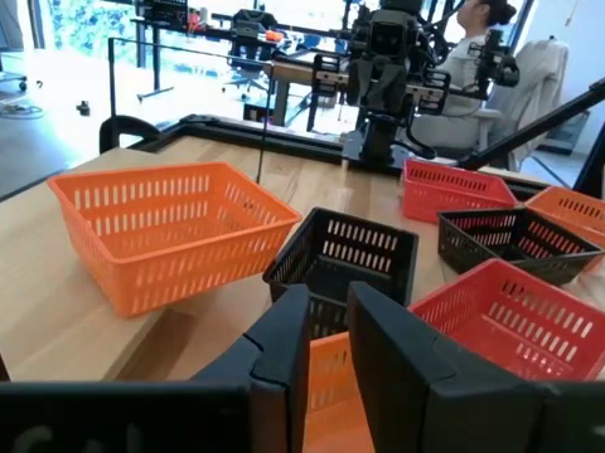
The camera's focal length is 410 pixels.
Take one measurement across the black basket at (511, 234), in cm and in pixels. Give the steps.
Actual span ≈ 17.9 cm
Edge pixels: (440, 234), (600, 254)
Span in the image = √((600 − 440)² + (254 − 234)²) = 161 px
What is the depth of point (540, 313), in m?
0.38
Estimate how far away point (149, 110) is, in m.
3.49
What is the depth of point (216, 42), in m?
3.46
